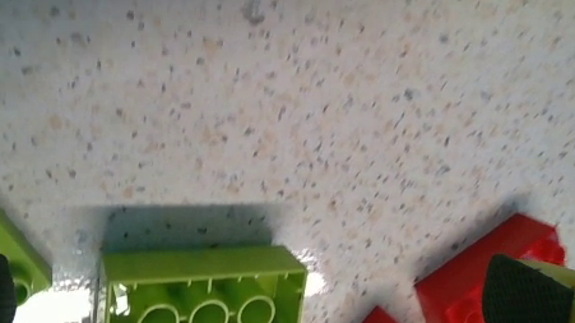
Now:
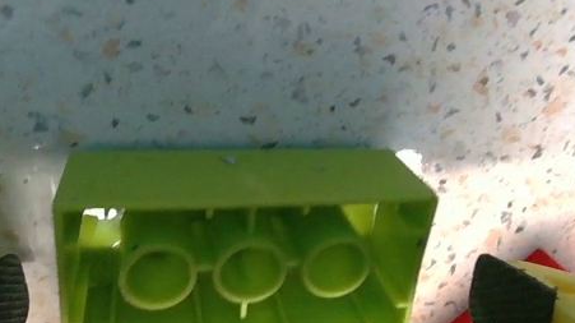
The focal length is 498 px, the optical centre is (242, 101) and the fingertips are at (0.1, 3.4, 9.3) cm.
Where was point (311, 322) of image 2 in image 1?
out of view
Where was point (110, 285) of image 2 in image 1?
out of view
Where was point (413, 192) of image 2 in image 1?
[296, 267]
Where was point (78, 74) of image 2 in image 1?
[108, 207]
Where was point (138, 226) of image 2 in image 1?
[147, 293]
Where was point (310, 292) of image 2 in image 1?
out of view
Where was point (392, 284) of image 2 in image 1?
out of view
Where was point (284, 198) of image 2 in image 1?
[227, 273]
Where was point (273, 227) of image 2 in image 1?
[220, 292]
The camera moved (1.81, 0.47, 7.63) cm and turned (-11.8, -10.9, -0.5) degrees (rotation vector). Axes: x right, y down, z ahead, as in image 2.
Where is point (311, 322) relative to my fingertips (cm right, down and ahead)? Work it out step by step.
Same point in image 1: out of view, so can't triangulate
Estimated depth ≈ 9.3 cm
Right of the camera = (x − centre x) × depth ÷ focal length = (311 − 242) × 9.3 ÷ 498 = 1.3 cm
Down from the camera = (y − centre y) × depth ÷ focal length = (322 − 101) × 9.3 ÷ 498 = 4.1 cm
Offset = (right, down, depth) − fingertips = (1.3, 4.1, 9.3) − (0.1, 3.4, 9.3) = (1.2, 0.7, 0.0) cm
Is that point where the fingertips would close? yes
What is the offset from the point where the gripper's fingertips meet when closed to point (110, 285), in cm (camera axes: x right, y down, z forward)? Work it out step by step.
Same point in image 1: out of view, so can't triangulate
Estimated depth ≈ 9.2 cm
Right of the camera = (x − centre x) × depth ÷ focal length = (110 − 242) × 9.2 ÷ 498 = -2.4 cm
Down from the camera = (y − centre y) × depth ÷ focal length = (285 − 101) × 9.2 ÷ 498 = 3.4 cm
Offset = (right, down, depth) − fingertips = (-2.4, 3.4, 9.2) − (0.1, 3.4, 9.3) = (-2.5, 0.0, -0.1) cm
Is that point where the fingertips would close? maybe
